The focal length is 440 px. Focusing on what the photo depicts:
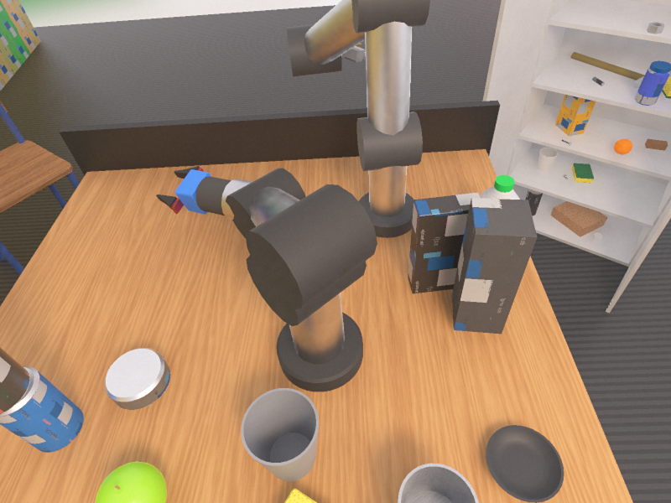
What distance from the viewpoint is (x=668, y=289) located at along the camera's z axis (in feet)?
5.918

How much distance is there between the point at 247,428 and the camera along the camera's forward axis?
51.4 centimetres

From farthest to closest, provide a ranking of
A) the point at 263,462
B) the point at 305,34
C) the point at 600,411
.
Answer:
the point at 600,411
the point at 305,34
the point at 263,462

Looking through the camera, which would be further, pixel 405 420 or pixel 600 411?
pixel 600 411

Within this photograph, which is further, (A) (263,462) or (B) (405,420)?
(B) (405,420)

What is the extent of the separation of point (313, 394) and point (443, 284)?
27.6 centimetres

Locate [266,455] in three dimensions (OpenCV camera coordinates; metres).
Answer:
(-0.087, 0.257, 0.558)

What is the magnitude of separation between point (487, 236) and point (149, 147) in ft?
2.628

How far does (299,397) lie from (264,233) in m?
0.219

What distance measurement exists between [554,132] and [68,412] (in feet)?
6.237

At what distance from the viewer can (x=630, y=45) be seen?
1.662 meters

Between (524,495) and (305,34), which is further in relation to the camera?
(305,34)

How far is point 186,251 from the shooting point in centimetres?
84.7

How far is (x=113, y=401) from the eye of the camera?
643mm

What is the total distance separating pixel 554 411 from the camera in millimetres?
591

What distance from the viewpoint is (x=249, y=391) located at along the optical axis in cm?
64.0

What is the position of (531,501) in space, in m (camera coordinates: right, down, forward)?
(0.223, 0.285, 0.505)

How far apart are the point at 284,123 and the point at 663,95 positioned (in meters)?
1.409

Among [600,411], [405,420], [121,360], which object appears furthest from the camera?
[600,411]

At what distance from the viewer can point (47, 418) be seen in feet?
1.819

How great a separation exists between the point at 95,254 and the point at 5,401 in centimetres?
40.6

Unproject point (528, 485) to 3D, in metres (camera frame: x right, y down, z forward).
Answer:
(0.230, 0.279, 0.528)

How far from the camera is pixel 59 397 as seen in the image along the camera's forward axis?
57.6cm
